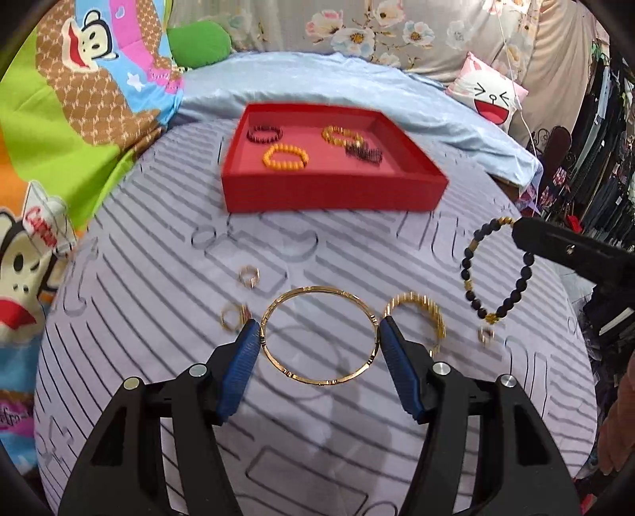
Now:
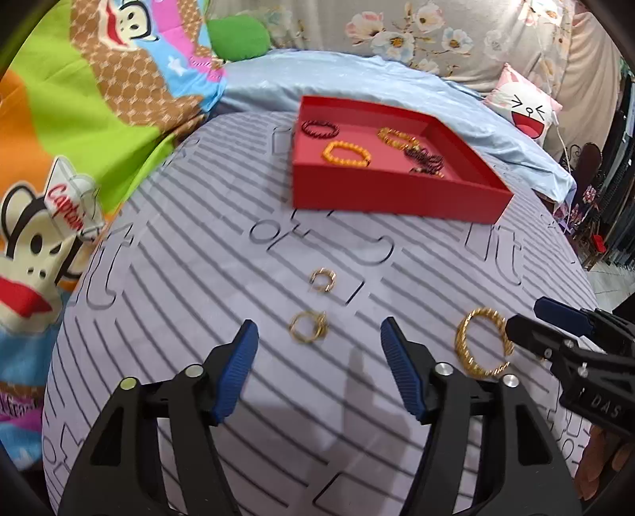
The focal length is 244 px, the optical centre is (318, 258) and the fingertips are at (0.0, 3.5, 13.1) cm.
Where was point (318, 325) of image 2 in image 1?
[243, 315]
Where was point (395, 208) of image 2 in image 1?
[325, 205]
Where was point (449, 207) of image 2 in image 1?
[381, 200]
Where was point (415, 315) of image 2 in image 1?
[335, 304]
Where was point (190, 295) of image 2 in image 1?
[143, 298]
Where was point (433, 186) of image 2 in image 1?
[363, 181]
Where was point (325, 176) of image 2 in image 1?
[254, 183]
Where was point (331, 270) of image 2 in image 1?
[255, 266]
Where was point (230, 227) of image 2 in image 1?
[175, 235]
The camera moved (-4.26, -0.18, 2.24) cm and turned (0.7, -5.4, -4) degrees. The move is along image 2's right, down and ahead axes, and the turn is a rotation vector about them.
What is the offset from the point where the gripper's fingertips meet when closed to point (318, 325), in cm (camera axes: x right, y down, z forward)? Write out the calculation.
Match in image 1: (243, 315)
Lens distortion: too large to triangulate
Estimated depth ≈ 15.6 cm
Right of the camera ≈ 0.1 cm
Down from the camera ≈ 4.4 cm
Offset = (right, down, depth) - fingertips = (0.1, 4.4, 15.6) - (0.0, 3.5, 13.1) = (0.1, 0.9, 2.5) cm
Is that point where the fingertips would close? no
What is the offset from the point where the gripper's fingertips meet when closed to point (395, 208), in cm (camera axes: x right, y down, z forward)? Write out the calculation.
Match in image 1: (325, 205)
Lens distortion: too large to triangulate
Estimated depth ≈ 22.2 cm
Right of the camera ≈ 7.4 cm
Down from the camera ≈ -4.8 cm
Offset = (right, down, depth) - fingertips = (7.4, -4.8, 22.2) - (0.0, 3.5, 13.1) = (7.4, -8.3, 9.1) cm
Is that point where the fingertips would close? no
